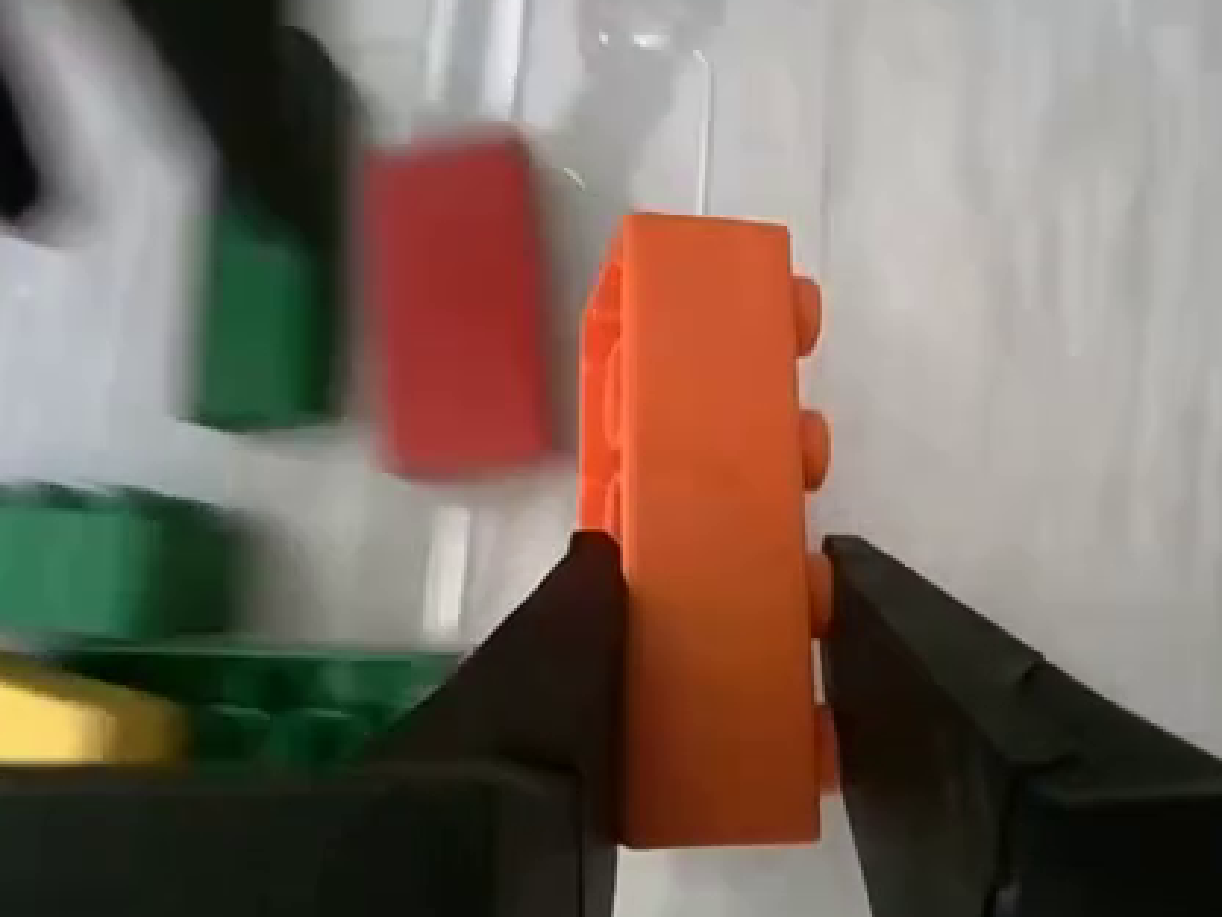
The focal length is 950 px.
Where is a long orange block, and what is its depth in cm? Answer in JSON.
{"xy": [700, 439], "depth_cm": 9.3}
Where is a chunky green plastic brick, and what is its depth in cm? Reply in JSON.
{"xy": [42, 559], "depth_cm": 14.5}
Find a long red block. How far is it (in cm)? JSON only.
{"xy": [453, 242], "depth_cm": 16.6}
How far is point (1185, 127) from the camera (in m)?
0.165
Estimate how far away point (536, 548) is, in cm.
16.7
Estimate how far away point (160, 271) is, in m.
0.188
